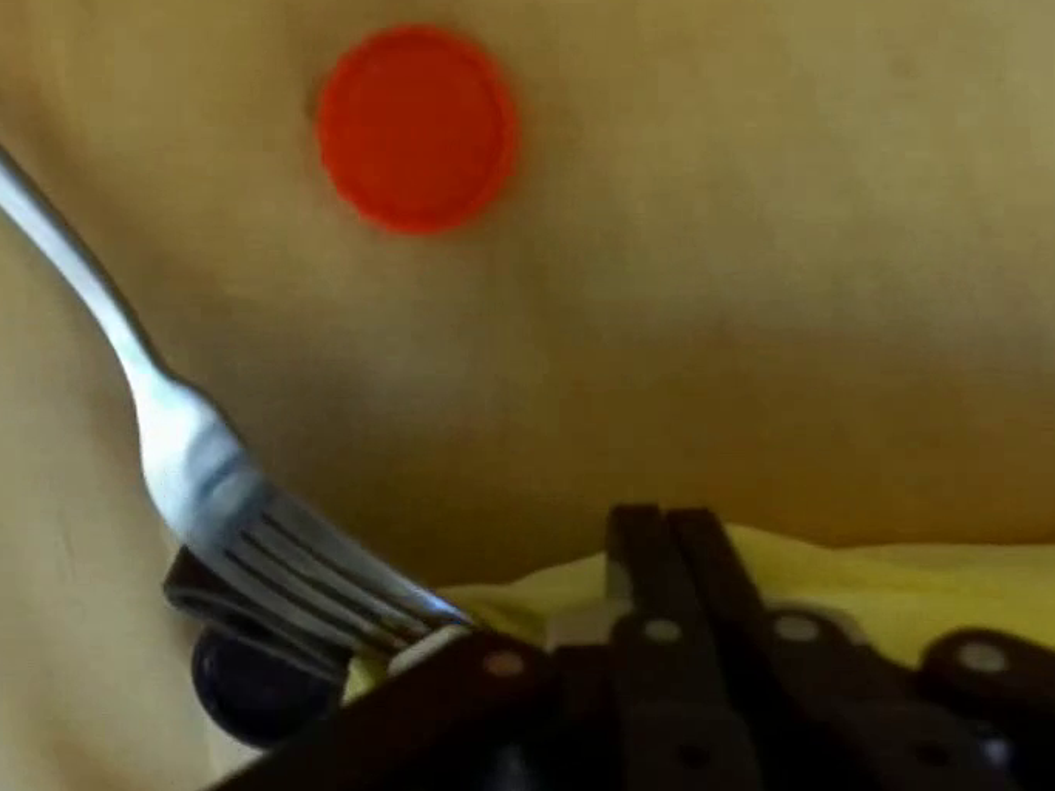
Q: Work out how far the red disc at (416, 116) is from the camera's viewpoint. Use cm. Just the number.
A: 17.6
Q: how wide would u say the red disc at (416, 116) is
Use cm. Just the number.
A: 3.1
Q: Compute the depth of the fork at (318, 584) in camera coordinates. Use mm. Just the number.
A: 195
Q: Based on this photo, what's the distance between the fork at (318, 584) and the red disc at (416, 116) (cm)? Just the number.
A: 8.0
